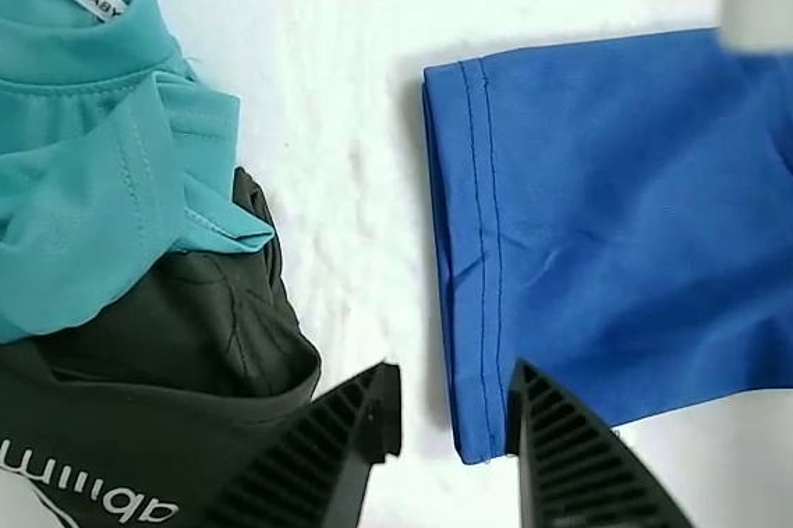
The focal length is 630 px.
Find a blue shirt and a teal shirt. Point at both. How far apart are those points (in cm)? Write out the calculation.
Blue shirt: at (638, 226), depth: about 24.4 cm
Teal shirt: at (80, 172), depth: about 18.5 cm
Difference across the image: about 18.4 cm
Depth difference = 24.4 - 18.5 = 5.9 cm
Straight-line distance = sqrt(difference across the image^2 + depth difference^2) = sqrt(18.4^2 + 5.9^2) = 19.3 cm
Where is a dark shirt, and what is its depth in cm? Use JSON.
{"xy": [165, 367], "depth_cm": 23.3}
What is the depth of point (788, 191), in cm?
24.0
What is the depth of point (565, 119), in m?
0.237
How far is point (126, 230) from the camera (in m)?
0.193
